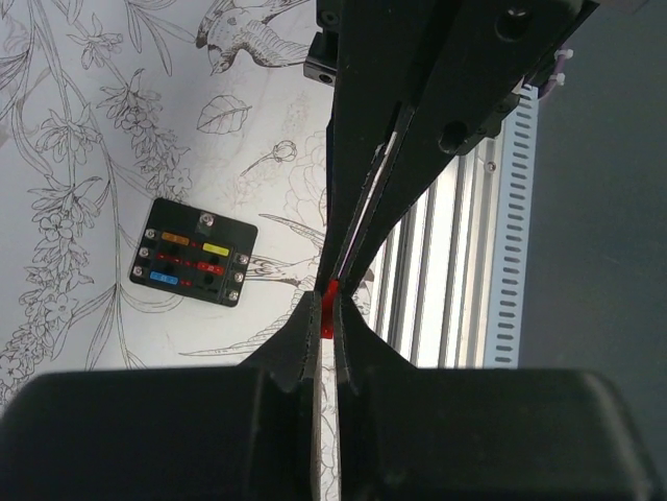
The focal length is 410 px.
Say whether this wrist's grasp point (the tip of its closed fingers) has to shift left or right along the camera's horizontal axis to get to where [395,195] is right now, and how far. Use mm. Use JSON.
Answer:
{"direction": "right", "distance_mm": 26}

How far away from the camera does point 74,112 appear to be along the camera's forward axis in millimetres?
317

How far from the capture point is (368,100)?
0.376 feet

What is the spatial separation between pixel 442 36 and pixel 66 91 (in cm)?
33.0

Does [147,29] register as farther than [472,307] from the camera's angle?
No

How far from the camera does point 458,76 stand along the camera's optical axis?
4.04 inches

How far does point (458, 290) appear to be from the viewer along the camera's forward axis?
0.396 m

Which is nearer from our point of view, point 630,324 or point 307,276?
point 307,276

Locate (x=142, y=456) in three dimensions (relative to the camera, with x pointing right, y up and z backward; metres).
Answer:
(-0.014, -0.015, -0.030)

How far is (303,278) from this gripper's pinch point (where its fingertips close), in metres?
0.208

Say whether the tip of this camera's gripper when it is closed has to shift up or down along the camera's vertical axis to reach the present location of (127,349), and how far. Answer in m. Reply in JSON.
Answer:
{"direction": "down", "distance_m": 0.057}

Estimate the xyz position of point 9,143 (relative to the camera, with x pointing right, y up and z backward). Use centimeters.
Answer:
(-24.4, 8.2, -30.4)

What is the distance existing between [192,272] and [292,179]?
0.388ft

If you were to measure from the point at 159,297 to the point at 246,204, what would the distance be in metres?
0.103

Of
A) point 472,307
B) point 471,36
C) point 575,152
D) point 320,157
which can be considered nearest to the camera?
point 471,36

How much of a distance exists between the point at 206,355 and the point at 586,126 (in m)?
0.461

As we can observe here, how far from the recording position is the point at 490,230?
408 mm

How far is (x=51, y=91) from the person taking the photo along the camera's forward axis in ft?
1.030

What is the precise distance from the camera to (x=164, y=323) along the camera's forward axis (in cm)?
32.3

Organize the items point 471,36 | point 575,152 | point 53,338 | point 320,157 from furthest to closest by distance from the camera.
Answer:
point 575,152 > point 320,157 > point 53,338 > point 471,36

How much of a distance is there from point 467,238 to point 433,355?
0.388ft

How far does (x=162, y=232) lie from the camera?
322mm

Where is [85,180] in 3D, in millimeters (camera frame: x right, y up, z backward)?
(-194, 56, -316)

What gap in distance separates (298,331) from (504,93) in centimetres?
8.0

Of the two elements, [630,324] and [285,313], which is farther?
[630,324]

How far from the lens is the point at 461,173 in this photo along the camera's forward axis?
406mm

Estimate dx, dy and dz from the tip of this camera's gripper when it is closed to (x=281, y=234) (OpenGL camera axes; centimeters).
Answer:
(-3.9, 3.3, -20.5)
